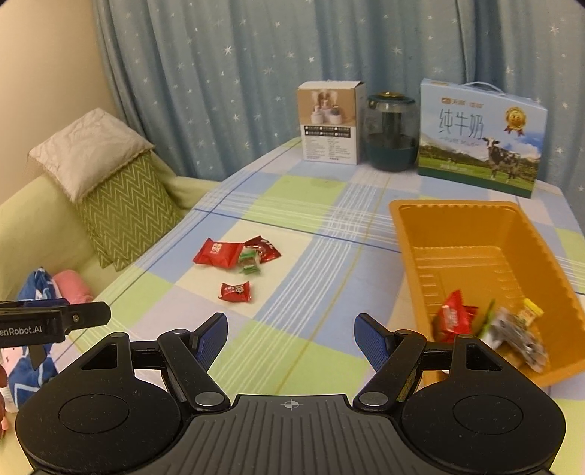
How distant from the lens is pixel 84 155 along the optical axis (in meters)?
0.83

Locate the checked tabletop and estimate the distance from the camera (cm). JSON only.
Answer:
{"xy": [314, 352], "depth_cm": 28.0}

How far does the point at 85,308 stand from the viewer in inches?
6.48

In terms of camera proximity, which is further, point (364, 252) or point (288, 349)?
point (364, 252)

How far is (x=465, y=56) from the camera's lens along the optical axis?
0.46 metres

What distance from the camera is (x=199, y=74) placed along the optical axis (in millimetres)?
952

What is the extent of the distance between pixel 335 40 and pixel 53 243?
1.24 meters

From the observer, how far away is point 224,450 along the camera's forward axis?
0.130ft

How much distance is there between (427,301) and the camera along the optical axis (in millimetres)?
301

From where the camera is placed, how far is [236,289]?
0.34m

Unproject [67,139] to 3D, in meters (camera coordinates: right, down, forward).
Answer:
(-0.918, -0.419, 0.826)

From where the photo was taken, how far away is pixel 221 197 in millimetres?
575

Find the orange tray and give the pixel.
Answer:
(404, 232)

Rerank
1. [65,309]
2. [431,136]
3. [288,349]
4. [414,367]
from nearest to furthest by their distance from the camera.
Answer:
[414,367] < [65,309] < [288,349] < [431,136]

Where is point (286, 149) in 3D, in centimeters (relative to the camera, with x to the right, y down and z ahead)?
(-1.7, -24.6, 75.7)

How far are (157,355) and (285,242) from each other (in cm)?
35.8

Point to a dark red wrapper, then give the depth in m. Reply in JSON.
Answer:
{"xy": [264, 249], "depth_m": 0.405}

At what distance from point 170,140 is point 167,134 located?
1.33 inches

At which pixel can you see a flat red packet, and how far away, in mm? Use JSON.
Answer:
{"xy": [217, 253], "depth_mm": 398}

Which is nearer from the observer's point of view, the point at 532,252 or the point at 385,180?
the point at 532,252

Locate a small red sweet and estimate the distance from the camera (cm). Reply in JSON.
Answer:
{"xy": [236, 292], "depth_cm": 34.1}

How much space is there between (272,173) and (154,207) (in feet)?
2.22

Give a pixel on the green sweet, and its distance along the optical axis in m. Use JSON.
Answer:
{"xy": [249, 264], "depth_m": 0.385}
